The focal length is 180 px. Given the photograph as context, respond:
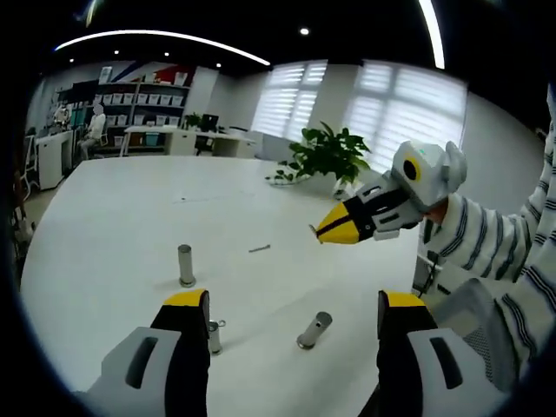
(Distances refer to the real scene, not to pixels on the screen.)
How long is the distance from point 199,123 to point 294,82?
205.3 centimetres

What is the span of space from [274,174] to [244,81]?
4877 millimetres

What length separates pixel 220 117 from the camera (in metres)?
4.724

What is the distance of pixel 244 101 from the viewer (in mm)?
4158

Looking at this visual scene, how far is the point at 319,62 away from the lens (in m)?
2.639

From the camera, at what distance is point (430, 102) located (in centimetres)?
159.1

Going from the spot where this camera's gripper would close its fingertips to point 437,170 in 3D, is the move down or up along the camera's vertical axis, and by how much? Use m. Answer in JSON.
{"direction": "up", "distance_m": 0.101}

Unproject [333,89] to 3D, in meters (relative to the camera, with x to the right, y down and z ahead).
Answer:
(0.698, -2.050, 2.503)

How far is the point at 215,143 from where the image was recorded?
346.1cm

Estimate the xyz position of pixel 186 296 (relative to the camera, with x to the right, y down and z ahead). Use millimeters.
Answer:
(-60, 48, 86)

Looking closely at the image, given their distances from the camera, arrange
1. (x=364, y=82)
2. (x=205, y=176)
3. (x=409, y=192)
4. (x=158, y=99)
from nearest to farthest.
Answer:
(x=409, y=192) → (x=205, y=176) → (x=364, y=82) → (x=158, y=99)

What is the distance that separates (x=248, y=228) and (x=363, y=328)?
326mm

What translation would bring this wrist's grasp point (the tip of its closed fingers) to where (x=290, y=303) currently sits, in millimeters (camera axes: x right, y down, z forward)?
(-4, 83, 147)

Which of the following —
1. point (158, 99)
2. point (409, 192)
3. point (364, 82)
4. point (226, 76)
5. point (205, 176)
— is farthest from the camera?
point (226, 76)

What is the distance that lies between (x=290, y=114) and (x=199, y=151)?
2004 millimetres

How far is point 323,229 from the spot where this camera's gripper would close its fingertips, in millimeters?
118

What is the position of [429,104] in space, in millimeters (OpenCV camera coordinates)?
(1841, -1436, 1607)

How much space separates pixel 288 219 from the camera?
1.778 ft

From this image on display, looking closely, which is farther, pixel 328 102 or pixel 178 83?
pixel 178 83

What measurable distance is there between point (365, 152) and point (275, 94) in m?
2.488

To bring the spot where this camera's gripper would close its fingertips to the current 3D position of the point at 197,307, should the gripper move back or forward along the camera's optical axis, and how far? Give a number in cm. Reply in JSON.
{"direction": "back", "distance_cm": 3.6}

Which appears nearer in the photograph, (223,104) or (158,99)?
(158,99)

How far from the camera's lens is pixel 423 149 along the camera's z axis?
14.7 centimetres

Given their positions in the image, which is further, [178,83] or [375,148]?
[178,83]

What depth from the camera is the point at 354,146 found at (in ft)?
2.745

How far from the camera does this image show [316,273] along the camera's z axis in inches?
13.82

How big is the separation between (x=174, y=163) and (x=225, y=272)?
2.311 feet
